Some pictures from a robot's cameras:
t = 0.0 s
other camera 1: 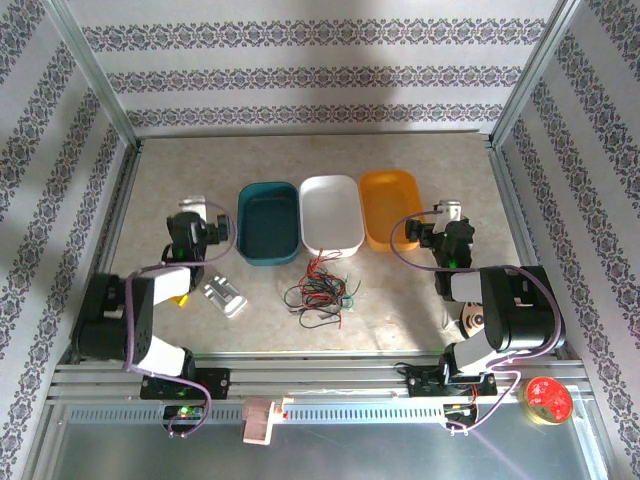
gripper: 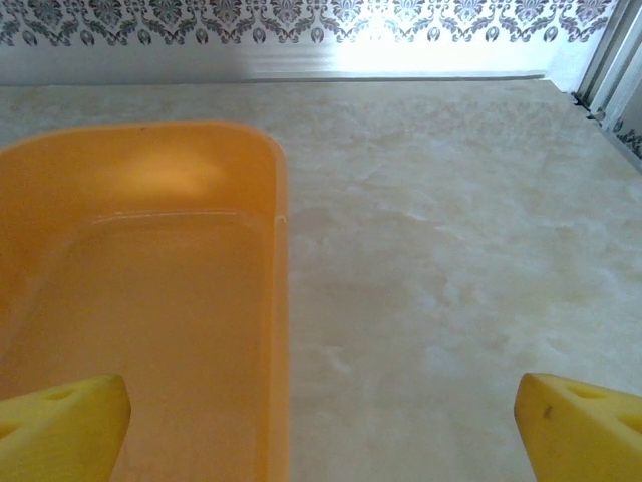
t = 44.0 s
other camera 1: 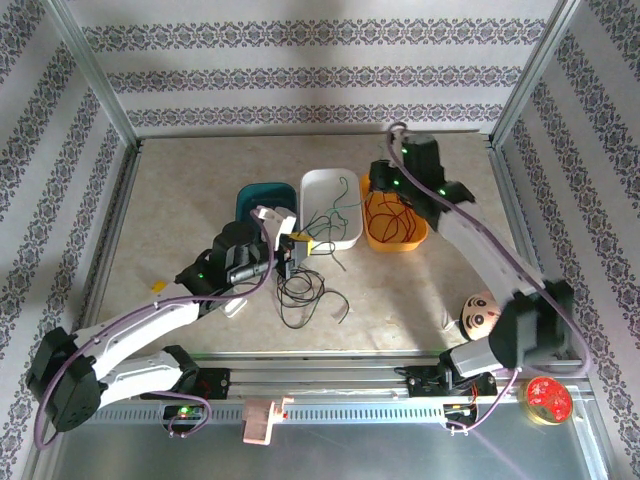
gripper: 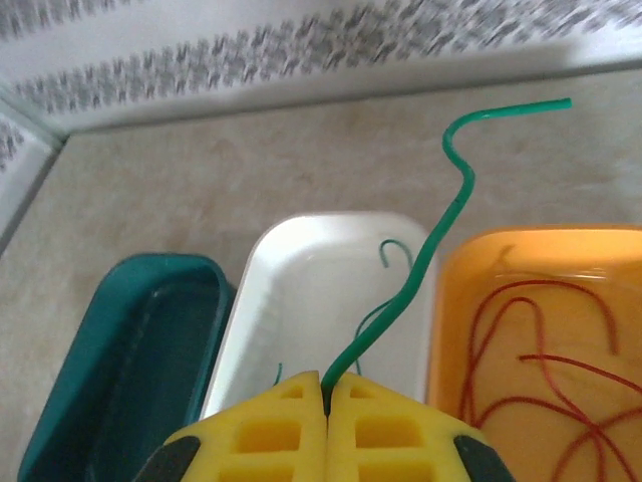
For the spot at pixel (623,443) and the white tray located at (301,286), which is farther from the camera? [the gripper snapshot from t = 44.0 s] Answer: white tray located at (301,286)
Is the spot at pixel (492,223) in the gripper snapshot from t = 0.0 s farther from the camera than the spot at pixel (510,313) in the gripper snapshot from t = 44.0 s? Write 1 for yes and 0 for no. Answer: 0
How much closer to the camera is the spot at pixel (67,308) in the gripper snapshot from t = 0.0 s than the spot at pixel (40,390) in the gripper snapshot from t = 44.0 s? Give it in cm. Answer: 25.0
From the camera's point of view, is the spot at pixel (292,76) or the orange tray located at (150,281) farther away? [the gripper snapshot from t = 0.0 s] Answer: spot at pixel (292,76)
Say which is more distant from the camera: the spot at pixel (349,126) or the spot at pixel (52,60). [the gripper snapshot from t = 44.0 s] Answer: spot at pixel (52,60)
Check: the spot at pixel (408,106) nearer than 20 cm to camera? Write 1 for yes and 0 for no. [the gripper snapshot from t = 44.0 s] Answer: 0
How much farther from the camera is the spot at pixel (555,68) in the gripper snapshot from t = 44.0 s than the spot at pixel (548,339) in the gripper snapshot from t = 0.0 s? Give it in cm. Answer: 20.4
